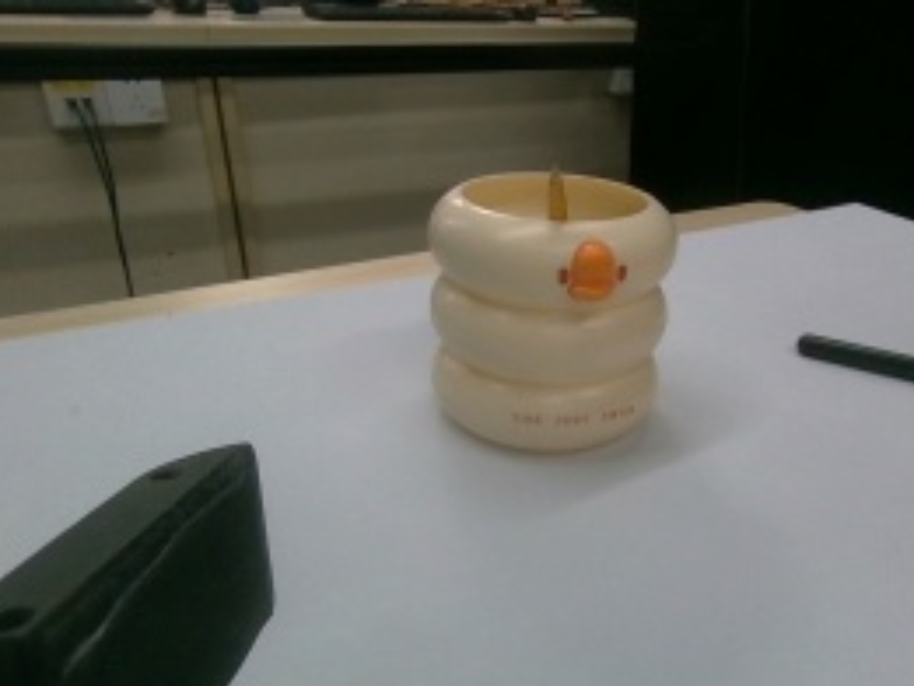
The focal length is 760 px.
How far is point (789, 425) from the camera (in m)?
0.359
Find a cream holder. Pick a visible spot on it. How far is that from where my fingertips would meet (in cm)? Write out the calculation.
Where the fingertips would meet: pixel (619, 470), depth ≈ 11.4 cm
Cream holder: pixel (544, 302), depth ≈ 28.4 cm
Ahead = object depth - fingertip depth = 28.4 - 11.4 = 17.0 cm
Right of the fingertips ≈ -1.4 cm
Down from the fingertips ≈ -5.1 cm
Distance = √(ahead² + right² + down²) = √(17.0² + (-1.4)² + (-5.1)²) = 17.8 cm
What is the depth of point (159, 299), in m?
0.503
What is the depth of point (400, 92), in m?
1.524
